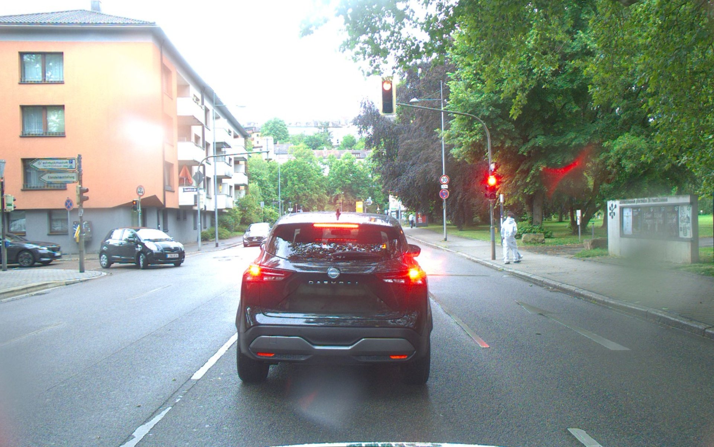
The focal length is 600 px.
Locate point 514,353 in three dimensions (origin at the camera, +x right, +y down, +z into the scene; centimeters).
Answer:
(181, 151, 717)

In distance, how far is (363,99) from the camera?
206 feet

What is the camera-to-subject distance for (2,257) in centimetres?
2565

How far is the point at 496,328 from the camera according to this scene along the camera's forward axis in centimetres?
884

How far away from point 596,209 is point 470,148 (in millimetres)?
10169

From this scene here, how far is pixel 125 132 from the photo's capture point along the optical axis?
33.3 m

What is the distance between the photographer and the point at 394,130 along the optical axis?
2514 inches

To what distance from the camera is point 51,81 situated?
1317 inches

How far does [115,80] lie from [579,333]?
102ft

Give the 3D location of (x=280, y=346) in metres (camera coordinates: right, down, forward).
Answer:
(-0.68, 0.99, 4.95)

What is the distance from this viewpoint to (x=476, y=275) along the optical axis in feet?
57.7

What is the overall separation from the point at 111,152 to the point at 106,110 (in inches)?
87.7

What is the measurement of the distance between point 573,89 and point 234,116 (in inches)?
1486

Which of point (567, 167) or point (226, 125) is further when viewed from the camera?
point (226, 125)

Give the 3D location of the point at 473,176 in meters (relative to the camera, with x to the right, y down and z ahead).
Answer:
(9.59, -3.56, 52.01)

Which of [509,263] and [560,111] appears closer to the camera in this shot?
[509,263]

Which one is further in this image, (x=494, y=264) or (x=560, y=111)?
(x=560, y=111)

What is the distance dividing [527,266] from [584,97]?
16.4 metres

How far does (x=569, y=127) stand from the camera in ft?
106

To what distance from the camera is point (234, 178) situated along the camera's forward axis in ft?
212

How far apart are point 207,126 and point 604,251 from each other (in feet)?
123

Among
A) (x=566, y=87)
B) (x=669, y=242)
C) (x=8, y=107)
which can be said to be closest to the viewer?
(x=669, y=242)

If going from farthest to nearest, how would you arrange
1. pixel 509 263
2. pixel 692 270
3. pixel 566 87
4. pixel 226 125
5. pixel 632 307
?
pixel 226 125 > pixel 566 87 > pixel 509 263 > pixel 692 270 > pixel 632 307
